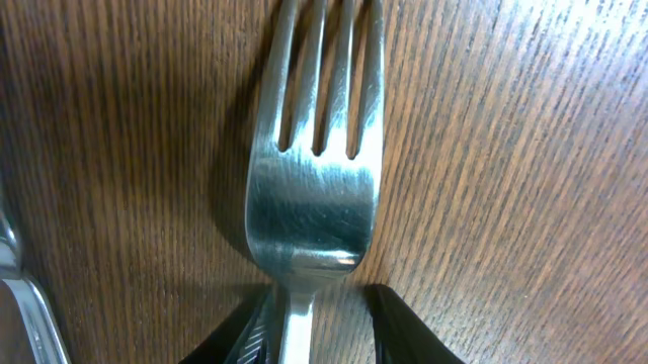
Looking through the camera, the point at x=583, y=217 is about 83 millimetres away.
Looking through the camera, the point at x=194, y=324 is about 99 millimetres away.
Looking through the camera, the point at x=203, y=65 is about 71 millimetres away.
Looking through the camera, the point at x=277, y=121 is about 64 millimetres away.
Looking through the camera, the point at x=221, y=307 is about 97 millimetres away.
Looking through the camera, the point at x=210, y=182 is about 81 millimetres away.
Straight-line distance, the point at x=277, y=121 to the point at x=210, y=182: 28 millimetres.
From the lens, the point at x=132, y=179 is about 82 millimetres away.
